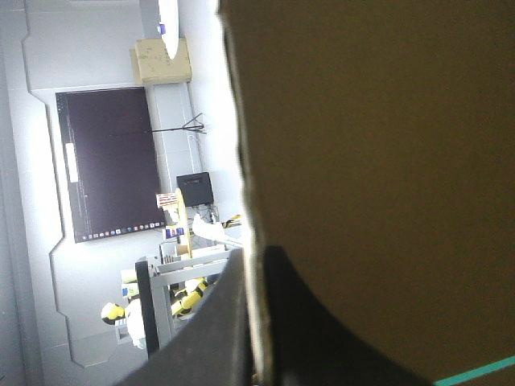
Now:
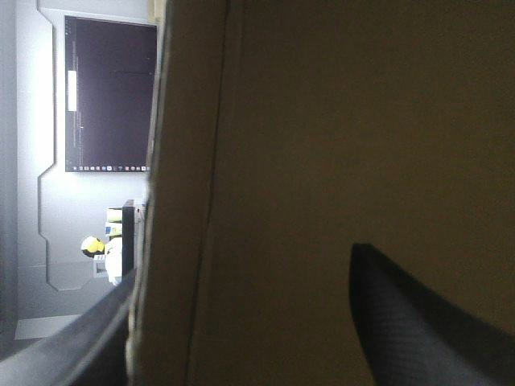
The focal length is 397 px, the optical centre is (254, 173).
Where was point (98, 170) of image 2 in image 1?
[107, 235]
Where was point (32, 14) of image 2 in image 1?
[24, 97]
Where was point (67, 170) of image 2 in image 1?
[76, 241]
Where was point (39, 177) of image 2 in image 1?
[50, 253]
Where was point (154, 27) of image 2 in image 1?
[142, 88]
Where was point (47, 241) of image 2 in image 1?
[66, 318]
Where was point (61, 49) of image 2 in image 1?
[56, 125]
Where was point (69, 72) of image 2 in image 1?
[67, 145]
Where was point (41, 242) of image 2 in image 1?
[61, 319]
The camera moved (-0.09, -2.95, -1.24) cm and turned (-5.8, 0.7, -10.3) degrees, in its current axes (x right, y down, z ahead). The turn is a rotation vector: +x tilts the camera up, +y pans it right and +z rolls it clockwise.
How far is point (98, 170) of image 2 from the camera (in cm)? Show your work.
Match in image 1: (107, 235)
Lens distortion: small
Corrected for the turn = (107, 235) rotated by (5.8, -0.7, 10.3) degrees = (97, 167)
Parallax in y = 167 − 170 = -3 px, too small to triangulate
Depth ≈ 412.2 cm
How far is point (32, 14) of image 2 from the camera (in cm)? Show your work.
Match in image 1: (24, 97)
Lens distortion: small
Corrected for the turn = (24, 97) rotated by (5.8, -0.7, 10.3) degrees = (32, 11)
Parallax in y = 11 − 14 = -3 px, too small to triangulate
Depth ≈ 415.2 cm
